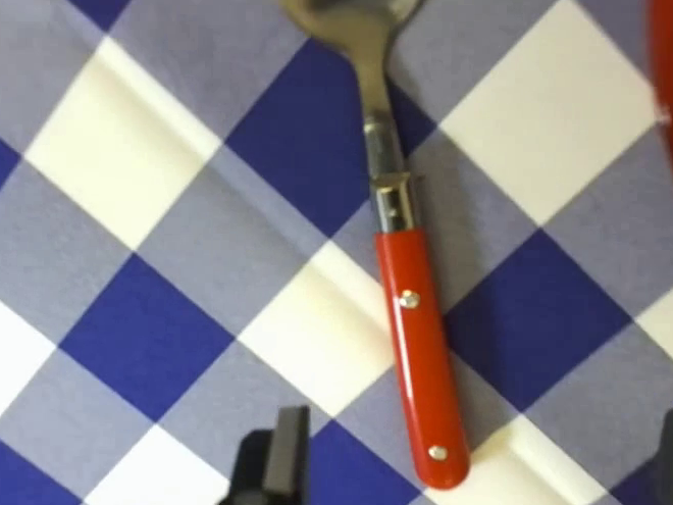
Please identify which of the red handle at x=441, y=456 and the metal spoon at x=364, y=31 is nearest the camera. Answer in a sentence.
In the comparison between the red handle at x=441, y=456 and the metal spoon at x=364, y=31, the closer to the camera is the metal spoon.
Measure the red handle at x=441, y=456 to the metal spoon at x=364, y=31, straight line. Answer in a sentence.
A straight line from the red handle at x=441, y=456 to the metal spoon at x=364, y=31 would be 5 in long.
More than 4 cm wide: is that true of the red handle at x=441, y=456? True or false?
false
